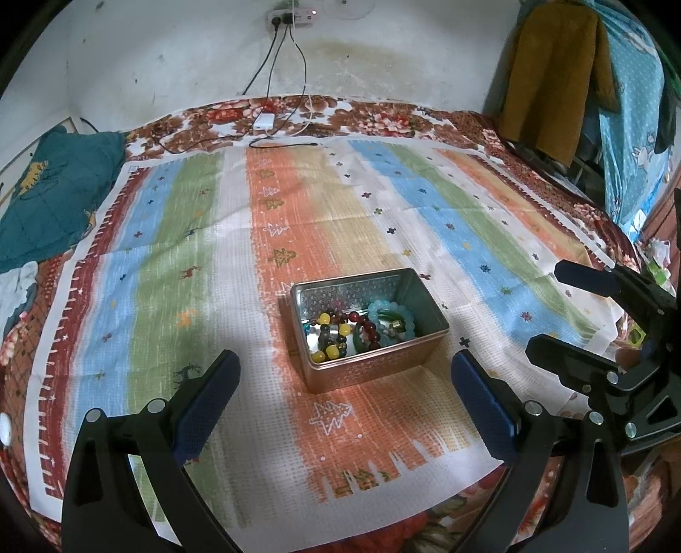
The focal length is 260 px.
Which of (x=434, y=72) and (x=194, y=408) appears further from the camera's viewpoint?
(x=434, y=72)

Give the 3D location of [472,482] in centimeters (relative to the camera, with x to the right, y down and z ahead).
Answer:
(10.9, 17.3, 15.5)

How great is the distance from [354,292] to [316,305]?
44mm

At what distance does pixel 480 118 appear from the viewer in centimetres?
100.8

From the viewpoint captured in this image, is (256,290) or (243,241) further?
(243,241)

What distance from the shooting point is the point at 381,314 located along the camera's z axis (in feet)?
1.04

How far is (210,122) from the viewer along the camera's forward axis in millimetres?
721

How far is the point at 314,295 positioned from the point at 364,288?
2.27 inches

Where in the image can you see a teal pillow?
(47, 187)

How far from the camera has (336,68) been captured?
0.82m

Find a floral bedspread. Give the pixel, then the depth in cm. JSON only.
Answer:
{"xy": [341, 115], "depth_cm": 84.6}

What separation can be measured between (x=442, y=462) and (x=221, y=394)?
18.9 cm

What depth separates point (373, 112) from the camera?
898 millimetres

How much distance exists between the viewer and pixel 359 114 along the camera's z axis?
870 millimetres

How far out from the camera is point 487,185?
2.277 feet

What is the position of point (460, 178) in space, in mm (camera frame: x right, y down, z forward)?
(345, -307, 683)

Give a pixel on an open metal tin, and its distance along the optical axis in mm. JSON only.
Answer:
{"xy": [419, 294], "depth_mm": 285}

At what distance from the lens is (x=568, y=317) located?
349 millimetres

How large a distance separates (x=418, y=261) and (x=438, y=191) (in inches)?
11.10

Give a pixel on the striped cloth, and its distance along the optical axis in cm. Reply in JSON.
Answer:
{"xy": [192, 255], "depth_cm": 34.8}

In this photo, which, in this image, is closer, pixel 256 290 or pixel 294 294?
pixel 294 294
